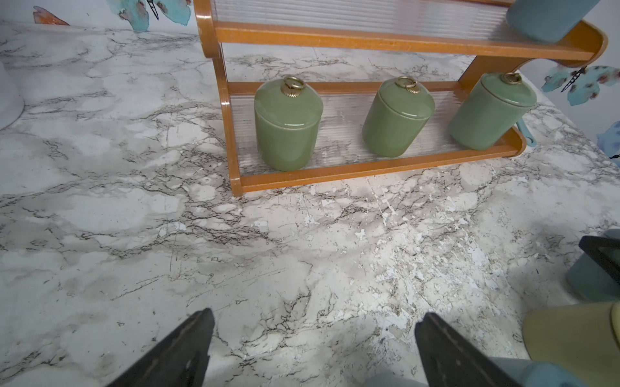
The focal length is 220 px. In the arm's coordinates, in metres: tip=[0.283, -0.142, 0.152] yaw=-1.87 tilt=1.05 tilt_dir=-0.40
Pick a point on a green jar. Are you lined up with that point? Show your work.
Green jar: pixel (287, 102)
Where the gripper would land, going straight down: (287, 334)
Error right in the image ≈ -0.019 m
Error up in the image ≈ 0.185 m
Image right, in the arm's axes = (cos(yaw), sin(yaw)) = (cos(-1.87), sin(-1.87)) = (-0.295, -0.956)
Image up, in the arm's axes = (-sin(yaw), cos(yaw)) = (0.956, -0.295)
Move = error right × image right + error up × image up = -0.019 × (-0.295, -0.956) + 0.185 × (0.956, -0.295) = (0.182, -0.036) m
Goal = tip + move = (0.283, -0.142) + (0.182, -0.036) = (0.465, -0.178) m
Length of the move = √(0.182² + (-0.036)²) = 0.186 m
Lined up (within 0.02 m)? 0.186 ≥ 0.02, so no
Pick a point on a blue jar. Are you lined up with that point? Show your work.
Blue jar: pixel (543, 19)
Where the gripper would land, going straight down: (287, 334)
Error right in the image ≈ 0.270 m
Error up in the image ≈ 0.297 m
Image right, in the arm's axes = (cos(yaw), sin(yaw)) = (cos(-1.87), sin(-1.87)) = (-0.295, -0.956)
Image up, in the arm's axes = (-sin(yaw), cos(yaw)) = (0.956, -0.295)
Move = error right × image right + error up × image up = 0.270 × (-0.295, -0.956) + 0.297 × (0.956, -0.295) = (0.204, -0.346) m
Goal = tip + move = (0.283, -0.142) + (0.204, -0.346) = (0.487, -0.488) m
Length of the move = √(0.204² + (-0.346)²) = 0.402 m
Lined up (within 0.02 m)? 0.402 ≥ 0.02, so no
